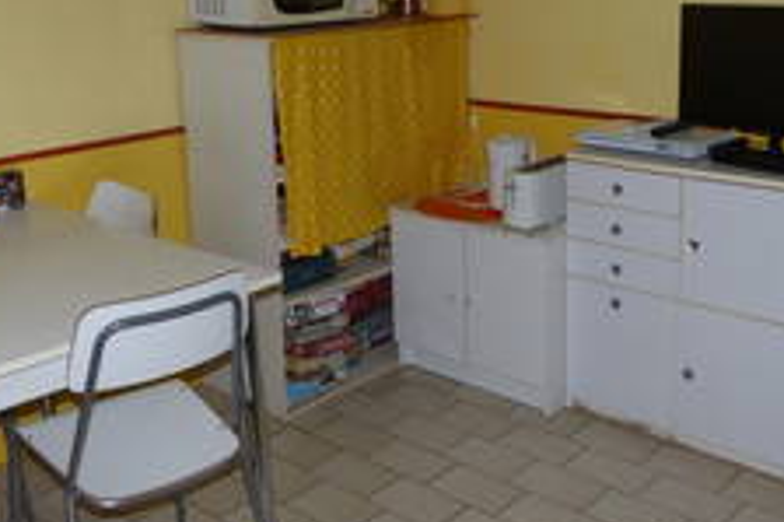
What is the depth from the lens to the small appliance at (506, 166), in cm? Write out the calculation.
Edge pixels: (499, 135), (502, 209)
Real span across the view ≈ 24.6 cm
Span in pixels = √((502 − 499)² + (209 − 135)²) = 74 px
Focal length ≈ 910 px
Depth = focal length × real span ÷ span in pixels = 910 × 24.6 ÷ 74 = 302.5 cm
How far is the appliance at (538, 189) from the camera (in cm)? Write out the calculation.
Edge pixels: (537, 162), (537, 230)
Real span across the view ≈ 22.1 cm
Span in pixels = 230 − 162 = 68 px
Depth = focal length × real span ÷ span in pixels = 910 × 22.1 ÷ 68 = 295.8 cm
